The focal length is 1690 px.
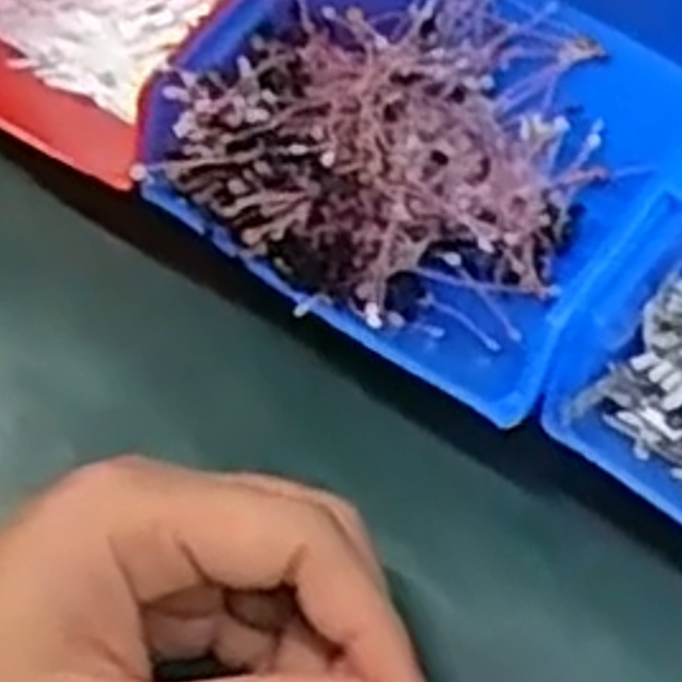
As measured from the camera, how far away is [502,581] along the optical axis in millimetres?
435

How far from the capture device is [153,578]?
372mm

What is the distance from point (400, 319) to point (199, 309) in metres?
0.070

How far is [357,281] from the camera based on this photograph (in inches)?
16.67

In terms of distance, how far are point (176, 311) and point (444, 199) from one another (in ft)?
0.283

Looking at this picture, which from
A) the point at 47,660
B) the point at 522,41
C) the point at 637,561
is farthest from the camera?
the point at 522,41

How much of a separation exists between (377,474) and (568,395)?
0.072 m

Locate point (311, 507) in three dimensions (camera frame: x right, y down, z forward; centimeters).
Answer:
(-0.6, 3.7, 38.0)

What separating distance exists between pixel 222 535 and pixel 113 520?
0.024 metres

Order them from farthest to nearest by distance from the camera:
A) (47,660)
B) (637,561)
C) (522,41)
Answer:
(522,41), (637,561), (47,660)

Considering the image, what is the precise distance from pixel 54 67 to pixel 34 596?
0.197 m

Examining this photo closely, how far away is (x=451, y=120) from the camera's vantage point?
1.488ft

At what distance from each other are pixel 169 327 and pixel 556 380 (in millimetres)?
129

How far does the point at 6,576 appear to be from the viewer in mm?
372

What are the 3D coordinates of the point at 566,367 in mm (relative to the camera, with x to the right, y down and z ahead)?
(52, 6, 391)

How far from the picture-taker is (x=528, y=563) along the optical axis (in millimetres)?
434

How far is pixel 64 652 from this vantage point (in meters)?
0.368

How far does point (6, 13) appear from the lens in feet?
1.753

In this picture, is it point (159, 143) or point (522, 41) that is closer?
point (159, 143)

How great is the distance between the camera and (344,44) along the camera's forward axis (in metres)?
0.448

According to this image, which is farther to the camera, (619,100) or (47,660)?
(619,100)

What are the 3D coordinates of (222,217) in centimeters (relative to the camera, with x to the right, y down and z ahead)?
(-2.9, -3.1, 42.3)
